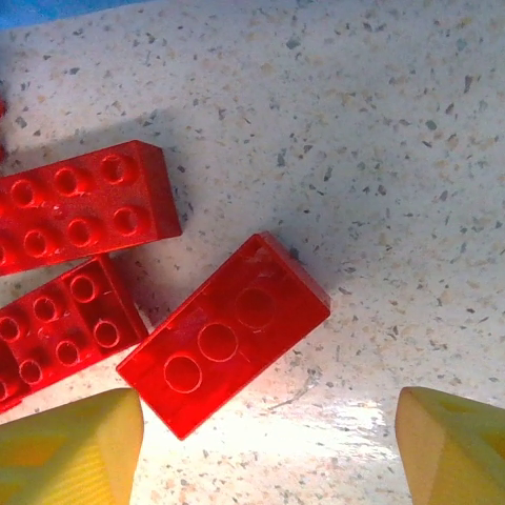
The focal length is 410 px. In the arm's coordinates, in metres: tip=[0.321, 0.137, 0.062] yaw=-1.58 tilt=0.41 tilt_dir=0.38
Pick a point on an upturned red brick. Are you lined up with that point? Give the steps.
Upturned red brick: pixel (224, 331)
Spot straight below the gripper: (284, 365)
Offset right in the picture ≈ -0.018 m
Offset up in the picture ≈ 0.010 m
Picture right, in the arm's axes = (cos(yaw), sin(yaw)) = (cos(-1.58), sin(-1.58)) = (-0.009, -1.000)
Picture up, in the arm's axes = (-sin(yaw), cos(yaw)) = (1.000, -0.009)
Move = offset right × picture right + offset up × picture up = -0.018 × (-0.009, -1.000) + 0.010 × (1.000, -0.009) = (0.010, 0.018) m
Goal = tip + move = (0.321, 0.137) + (0.010, 0.018) = (0.331, 0.155) m
Length of the move = √(0.010² + 0.018²) = 0.021 m
Lined up (within 0.02 m)? 0.021 ≥ 0.02, so no
